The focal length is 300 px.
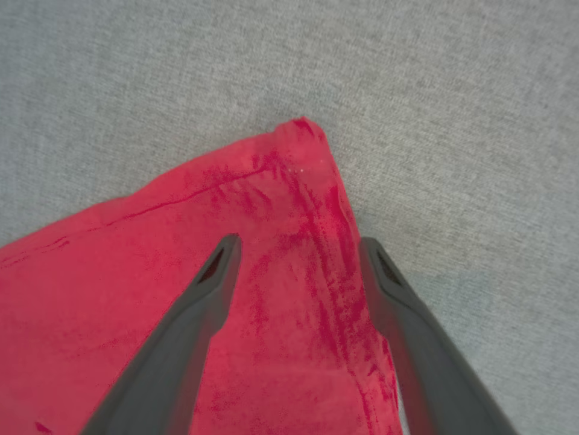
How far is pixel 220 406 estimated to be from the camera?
14.9 centimetres

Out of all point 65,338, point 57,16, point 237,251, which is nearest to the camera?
point 237,251

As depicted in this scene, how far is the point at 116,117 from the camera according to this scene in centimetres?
12.6

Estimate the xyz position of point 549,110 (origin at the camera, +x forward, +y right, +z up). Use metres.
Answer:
(0.118, 0.106, 0.044)

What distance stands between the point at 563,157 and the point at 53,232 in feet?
0.752

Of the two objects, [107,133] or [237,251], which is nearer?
[237,251]

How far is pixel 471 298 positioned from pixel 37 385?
0.222 m

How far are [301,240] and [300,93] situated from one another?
0.061m

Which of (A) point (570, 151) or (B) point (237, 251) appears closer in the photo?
(B) point (237, 251)

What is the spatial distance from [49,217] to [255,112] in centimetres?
11.0

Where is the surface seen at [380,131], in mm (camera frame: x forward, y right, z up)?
(121, 37, 35)

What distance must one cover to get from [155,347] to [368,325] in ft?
0.313

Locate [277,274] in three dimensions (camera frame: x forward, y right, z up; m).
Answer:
(0.133, -0.006, -0.025)

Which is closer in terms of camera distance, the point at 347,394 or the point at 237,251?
the point at 237,251

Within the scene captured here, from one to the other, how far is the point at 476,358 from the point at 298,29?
0.167 m

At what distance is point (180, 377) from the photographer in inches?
2.42

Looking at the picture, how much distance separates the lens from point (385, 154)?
123 mm

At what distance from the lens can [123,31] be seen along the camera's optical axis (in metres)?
0.119

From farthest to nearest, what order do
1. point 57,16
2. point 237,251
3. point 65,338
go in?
point 65,338 > point 57,16 > point 237,251

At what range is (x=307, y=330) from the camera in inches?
5.36

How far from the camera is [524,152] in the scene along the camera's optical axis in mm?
121

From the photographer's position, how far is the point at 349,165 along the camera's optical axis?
0.125 metres

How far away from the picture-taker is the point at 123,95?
0.406ft
